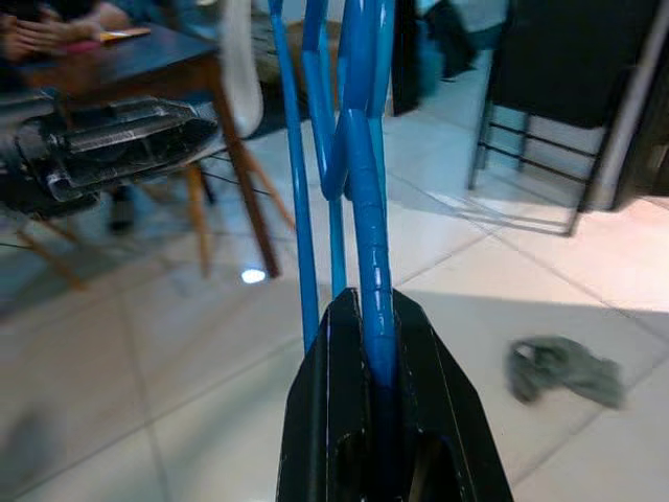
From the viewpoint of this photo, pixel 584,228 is one thousand one hundred eighty-one millimetres away.
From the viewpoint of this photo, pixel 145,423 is nine hundred thirty-one millimetres away.
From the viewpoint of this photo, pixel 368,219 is eighty-nine millimetres away.
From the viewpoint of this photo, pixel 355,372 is seventy millimetres away.
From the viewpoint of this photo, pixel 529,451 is seven hundred ninety-one millimetres away.
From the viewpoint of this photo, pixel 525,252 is one thousand one hundred forty-seven millimetres away.
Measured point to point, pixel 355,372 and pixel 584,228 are one thousand three hundred twelve millimetres apart.
